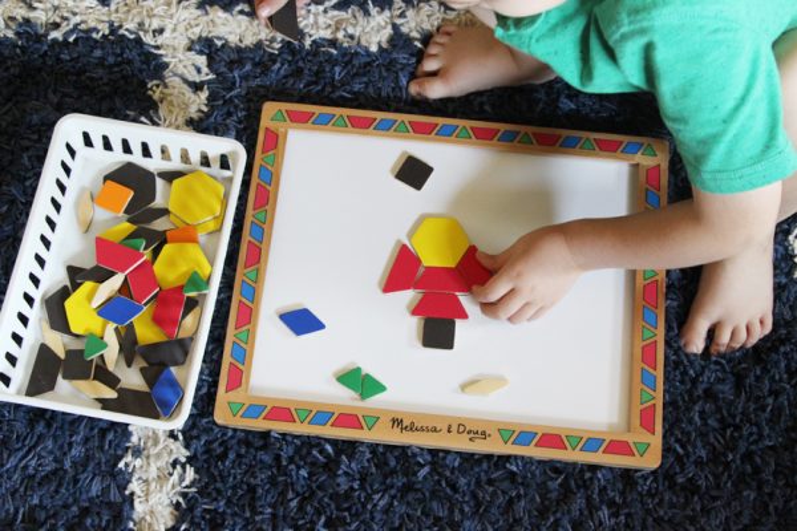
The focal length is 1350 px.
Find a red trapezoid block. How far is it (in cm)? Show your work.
Position in the image: (440, 307)
Edges: (416, 305), (464, 308)
Size in pixels = sqrt((464 - 416)^2 + (308 - 305)^2) = 48 px
Real size ≈ 4.2 cm
Distance = focal length * real size / size in pixels = 1350 * 4.2 / 48 = 118.1 cm
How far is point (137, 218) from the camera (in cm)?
119.5
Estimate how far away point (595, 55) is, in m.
0.99
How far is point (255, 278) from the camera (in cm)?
118.2
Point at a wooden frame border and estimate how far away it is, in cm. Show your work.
Position in the image: (445, 425)
Edges: (238, 262), (660, 349)
Size in pixels = sqrt((660 - 238)^2 + (349 - 262)^2) = 431 px
Real size ≈ 37.3 cm
Distance = focal length * real size / size in pixels = 1350 * 37.3 / 431 = 116.8 cm
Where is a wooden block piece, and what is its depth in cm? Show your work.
Position in the image: (132, 404)
Edges: (98, 400), (157, 408)
Size in pixels = sqrt((157 - 98)^2 + (408 - 400)^2) = 60 px
Real size ≈ 5.0 cm
Distance = focal length * real size / size in pixels = 1350 * 5.0 / 60 = 112.5 cm
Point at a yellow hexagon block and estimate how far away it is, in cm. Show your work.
Position in the image: (440, 242)
Edges: (411, 240), (469, 243)
Size in pixels = sqrt((469 - 411)^2 + (243 - 240)^2) = 58 px
Real size ≈ 5.2 cm
Distance = focal length * real size / size in pixels = 1350 * 5.2 / 58 = 121.0 cm
